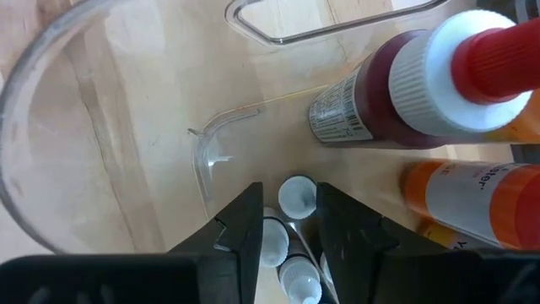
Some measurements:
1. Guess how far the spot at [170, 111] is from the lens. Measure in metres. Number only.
0.152
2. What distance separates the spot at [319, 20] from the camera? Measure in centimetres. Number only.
15.8
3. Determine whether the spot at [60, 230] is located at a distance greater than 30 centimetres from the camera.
no
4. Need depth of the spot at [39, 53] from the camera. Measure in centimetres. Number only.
14.6
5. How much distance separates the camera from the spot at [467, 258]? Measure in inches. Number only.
1.5
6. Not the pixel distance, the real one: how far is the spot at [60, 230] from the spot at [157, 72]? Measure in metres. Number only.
0.102
